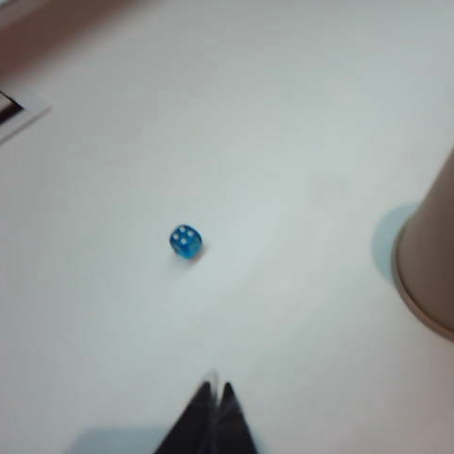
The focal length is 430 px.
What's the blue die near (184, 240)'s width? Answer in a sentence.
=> To grasp the blue die near (184, 240), the gripper must open about 1.5 centimetres.
